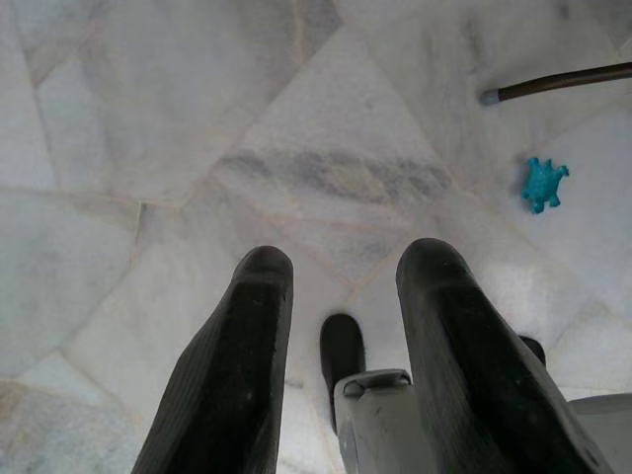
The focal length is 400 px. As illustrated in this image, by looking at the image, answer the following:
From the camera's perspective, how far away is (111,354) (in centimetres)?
65.2

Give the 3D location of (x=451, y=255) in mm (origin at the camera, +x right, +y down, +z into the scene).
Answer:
(32, 4, 99)

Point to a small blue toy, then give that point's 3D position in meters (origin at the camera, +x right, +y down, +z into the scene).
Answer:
(544, 184), at (0.366, -0.093, 0.656)

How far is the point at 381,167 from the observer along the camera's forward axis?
2.210 feet

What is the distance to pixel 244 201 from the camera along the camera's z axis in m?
0.67

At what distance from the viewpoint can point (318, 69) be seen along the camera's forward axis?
0.68 metres

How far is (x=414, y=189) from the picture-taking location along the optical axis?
672 mm

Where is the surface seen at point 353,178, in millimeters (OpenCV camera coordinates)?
(52, -104, 672)

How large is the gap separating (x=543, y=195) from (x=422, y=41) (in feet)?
1.09

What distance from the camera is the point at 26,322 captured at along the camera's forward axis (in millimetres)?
654

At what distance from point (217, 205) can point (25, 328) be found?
375 millimetres

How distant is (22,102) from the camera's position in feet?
2.23

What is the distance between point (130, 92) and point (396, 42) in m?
0.47

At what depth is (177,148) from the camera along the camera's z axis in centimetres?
67.3

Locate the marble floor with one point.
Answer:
[148,118]

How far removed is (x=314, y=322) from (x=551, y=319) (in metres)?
0.40
